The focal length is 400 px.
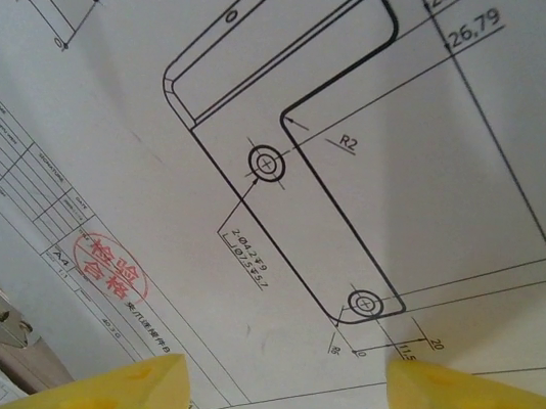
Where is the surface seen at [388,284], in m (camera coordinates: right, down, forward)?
(0.023, 0.016, 0.077)

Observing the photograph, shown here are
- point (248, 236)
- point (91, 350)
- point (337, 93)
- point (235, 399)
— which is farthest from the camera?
point (91, 350)

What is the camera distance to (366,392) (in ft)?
0.31

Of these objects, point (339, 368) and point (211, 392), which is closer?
point (339, 368)

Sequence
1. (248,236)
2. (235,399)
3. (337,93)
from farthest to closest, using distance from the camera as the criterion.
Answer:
(235,399), (248,236), (337,93)

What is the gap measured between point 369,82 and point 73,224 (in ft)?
0.30

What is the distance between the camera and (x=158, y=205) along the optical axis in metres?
0.09

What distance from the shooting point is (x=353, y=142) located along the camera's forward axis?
0.223 ft

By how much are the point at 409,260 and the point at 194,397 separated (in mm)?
94

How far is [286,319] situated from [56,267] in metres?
0.08

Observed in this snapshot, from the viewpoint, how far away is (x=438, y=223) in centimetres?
6.8

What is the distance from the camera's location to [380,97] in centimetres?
6.3

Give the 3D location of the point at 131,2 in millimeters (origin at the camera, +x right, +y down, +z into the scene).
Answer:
(-25, -36, 74)

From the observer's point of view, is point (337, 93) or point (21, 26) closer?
point (337, 93)

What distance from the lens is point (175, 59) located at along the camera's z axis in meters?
0.08

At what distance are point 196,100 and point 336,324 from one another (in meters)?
0.06

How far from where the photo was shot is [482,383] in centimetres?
7.1

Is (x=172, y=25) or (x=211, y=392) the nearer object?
(x=172, y=25)

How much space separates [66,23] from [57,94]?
1.7cm

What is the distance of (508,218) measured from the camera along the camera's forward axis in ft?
0.21

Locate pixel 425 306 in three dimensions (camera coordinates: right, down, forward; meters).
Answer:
(0.030, 0.020, 0.077)

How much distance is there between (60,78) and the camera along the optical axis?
90 millimetres
